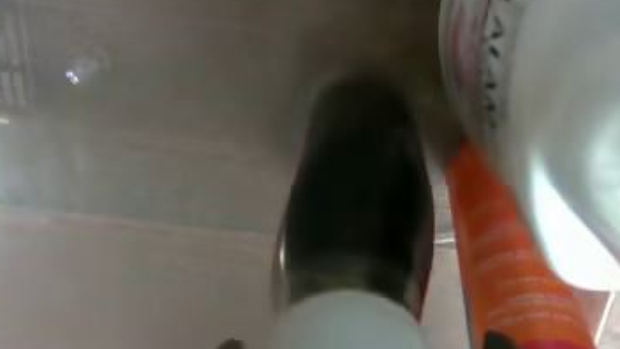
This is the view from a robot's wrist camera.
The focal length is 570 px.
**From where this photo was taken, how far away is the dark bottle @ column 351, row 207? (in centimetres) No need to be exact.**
12 centimetres.

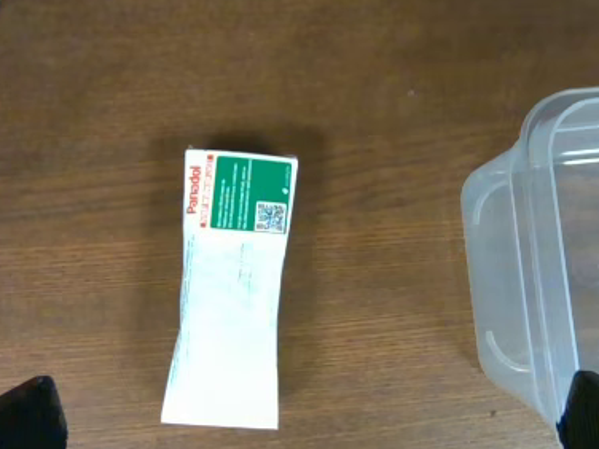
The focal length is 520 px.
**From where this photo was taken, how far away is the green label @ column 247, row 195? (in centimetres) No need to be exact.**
23 centimetres.

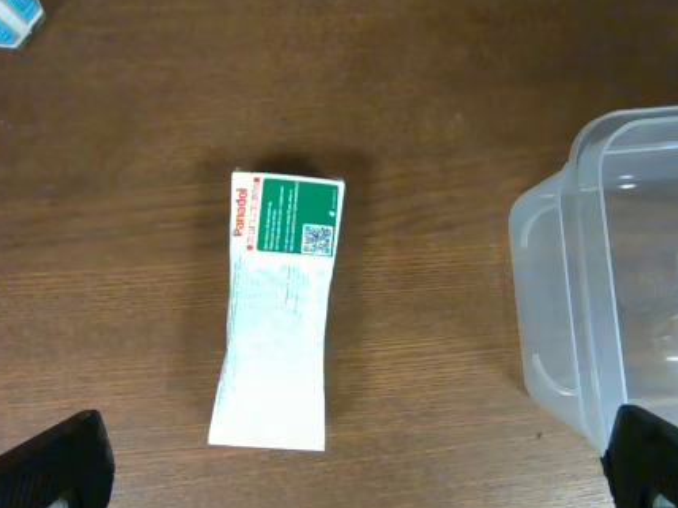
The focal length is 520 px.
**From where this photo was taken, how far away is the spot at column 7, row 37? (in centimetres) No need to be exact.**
25 centimetres.

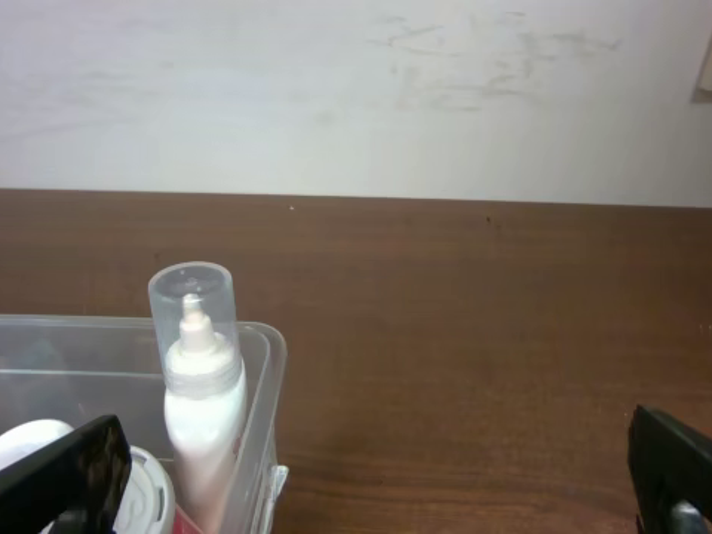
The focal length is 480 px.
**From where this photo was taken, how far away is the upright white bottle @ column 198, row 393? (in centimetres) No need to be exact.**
18 centimetres.

